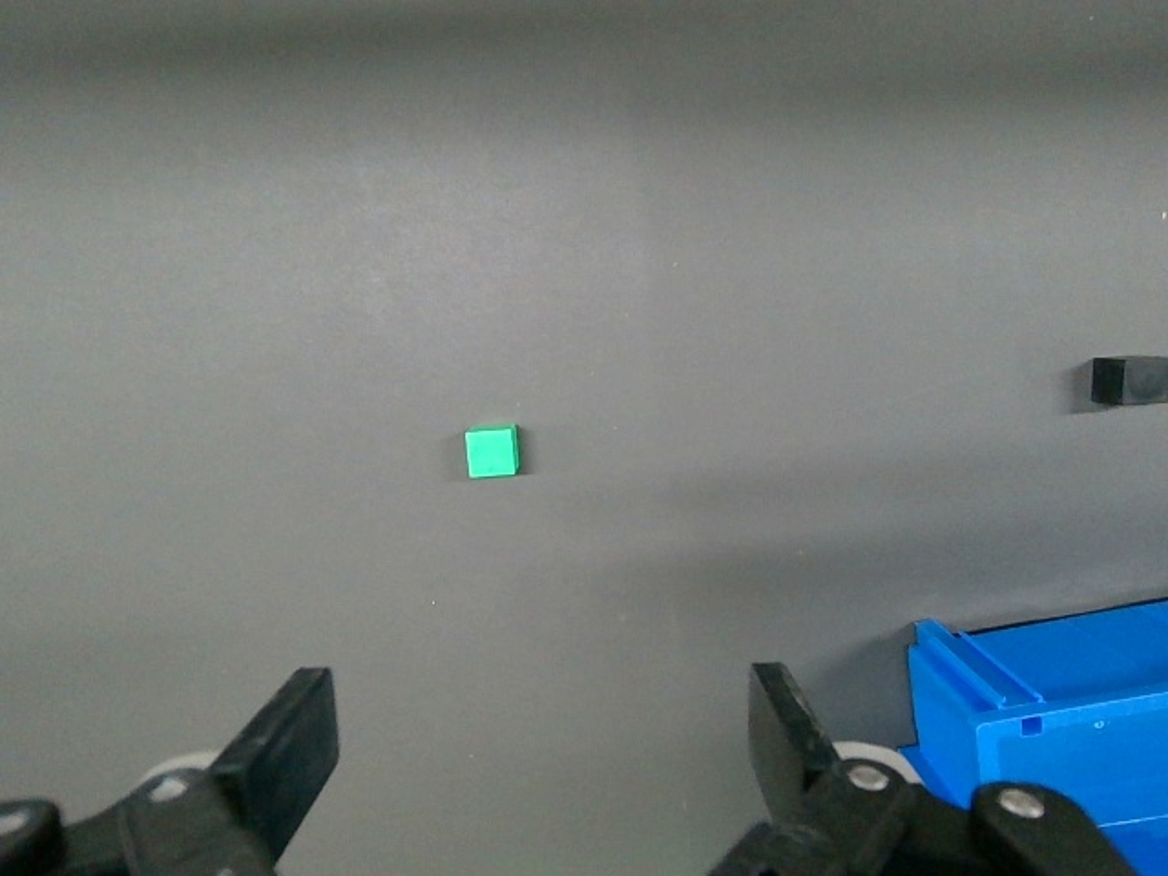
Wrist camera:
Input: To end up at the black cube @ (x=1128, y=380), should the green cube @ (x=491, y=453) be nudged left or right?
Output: right
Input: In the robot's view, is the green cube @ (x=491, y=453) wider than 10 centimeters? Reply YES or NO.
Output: NO.
